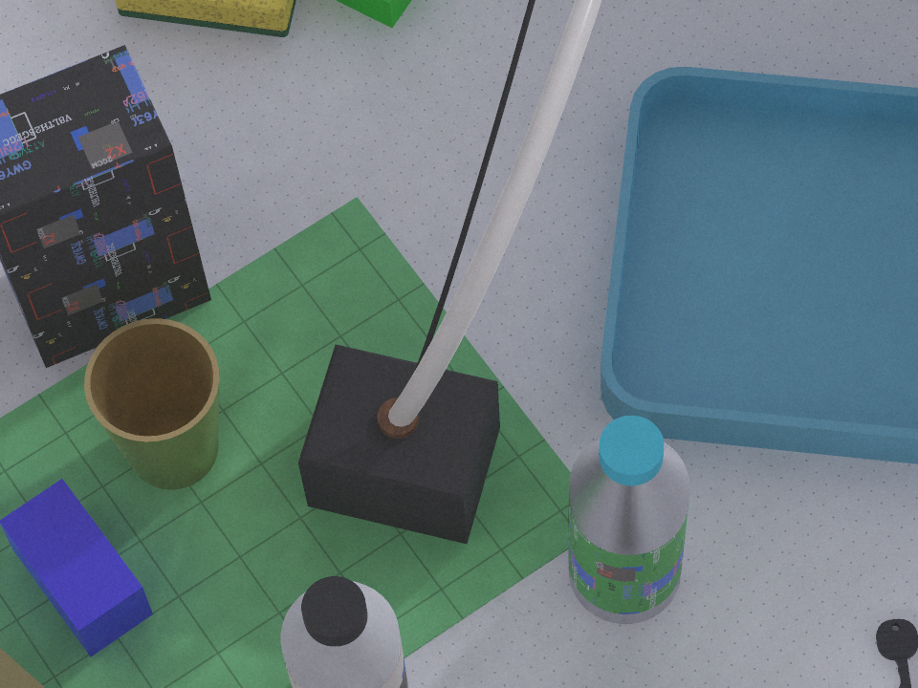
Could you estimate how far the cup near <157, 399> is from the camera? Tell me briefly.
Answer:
Its depth is about 1.49 meters.
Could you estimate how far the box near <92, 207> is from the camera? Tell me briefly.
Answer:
Its depth is about 1.39 meters.
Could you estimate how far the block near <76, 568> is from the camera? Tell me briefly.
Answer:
Its depth is about 1.43 meters.
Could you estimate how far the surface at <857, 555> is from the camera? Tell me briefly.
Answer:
Its depth is about 1.46 meters.
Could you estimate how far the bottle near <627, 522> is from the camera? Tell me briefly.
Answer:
Its depth is about 1.33 meters.
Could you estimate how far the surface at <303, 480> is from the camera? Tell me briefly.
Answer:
Its depth is about 1.44 meters.
